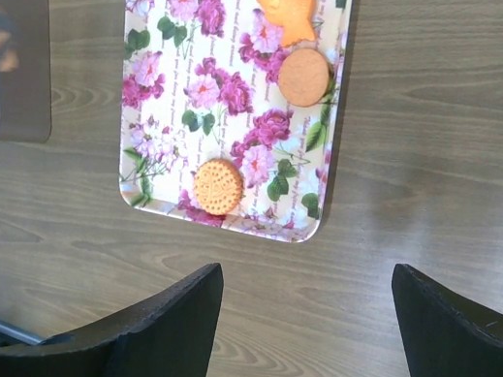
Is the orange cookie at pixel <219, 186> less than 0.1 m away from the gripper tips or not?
no
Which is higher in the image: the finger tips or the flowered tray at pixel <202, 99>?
the flowered tray at pixel <202, 99>
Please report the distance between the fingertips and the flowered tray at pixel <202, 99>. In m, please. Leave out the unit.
0.248
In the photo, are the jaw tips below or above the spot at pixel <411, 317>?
above
